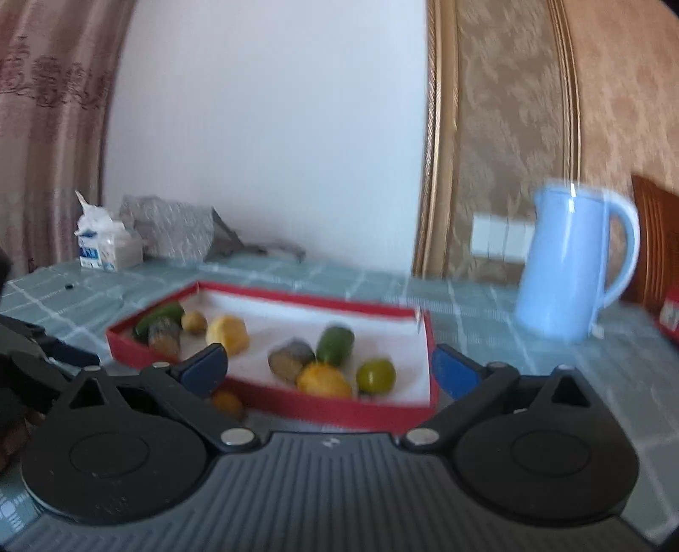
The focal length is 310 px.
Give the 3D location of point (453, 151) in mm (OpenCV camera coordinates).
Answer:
(287, -270, 657)

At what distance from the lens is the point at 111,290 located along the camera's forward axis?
445 millimetres

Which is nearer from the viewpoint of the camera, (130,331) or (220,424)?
(220,424)

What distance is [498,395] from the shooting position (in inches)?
2.76

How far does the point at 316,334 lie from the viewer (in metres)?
0.372

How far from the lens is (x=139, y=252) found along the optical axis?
606 millimetres

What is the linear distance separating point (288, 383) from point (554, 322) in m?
0.398

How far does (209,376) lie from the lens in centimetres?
10.7

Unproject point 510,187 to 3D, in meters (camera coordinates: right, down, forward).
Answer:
(0.428, -0.191, 0.646)

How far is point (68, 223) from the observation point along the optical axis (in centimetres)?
91.8

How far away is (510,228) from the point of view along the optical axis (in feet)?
2.172

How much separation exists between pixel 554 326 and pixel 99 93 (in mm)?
1665

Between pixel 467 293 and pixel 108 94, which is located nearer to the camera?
pixel 467 293

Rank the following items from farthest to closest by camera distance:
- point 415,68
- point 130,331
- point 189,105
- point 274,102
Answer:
point 189,105 → point 274,102 → point 415,68 → point 130,331

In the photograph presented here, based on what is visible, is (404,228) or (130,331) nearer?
(130,331)

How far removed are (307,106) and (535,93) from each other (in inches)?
24.61

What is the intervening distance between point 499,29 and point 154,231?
39.26 inches

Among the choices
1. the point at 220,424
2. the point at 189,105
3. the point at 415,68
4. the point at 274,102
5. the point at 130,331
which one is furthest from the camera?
the point at 189,105

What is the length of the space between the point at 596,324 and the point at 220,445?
56.0 centimetres

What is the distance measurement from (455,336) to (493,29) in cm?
76.7

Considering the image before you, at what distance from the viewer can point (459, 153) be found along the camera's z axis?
66.1cm

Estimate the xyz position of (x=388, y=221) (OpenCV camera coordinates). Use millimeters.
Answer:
(157, -125, 829)

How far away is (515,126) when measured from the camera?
0.610 meters
